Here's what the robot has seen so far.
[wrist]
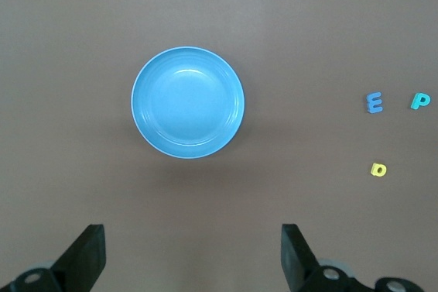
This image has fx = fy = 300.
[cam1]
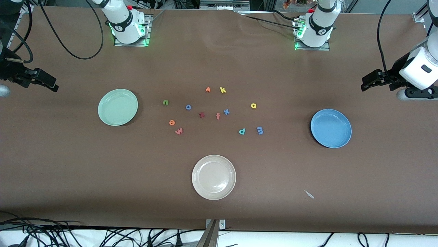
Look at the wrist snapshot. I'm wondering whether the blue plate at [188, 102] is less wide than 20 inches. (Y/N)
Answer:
Y
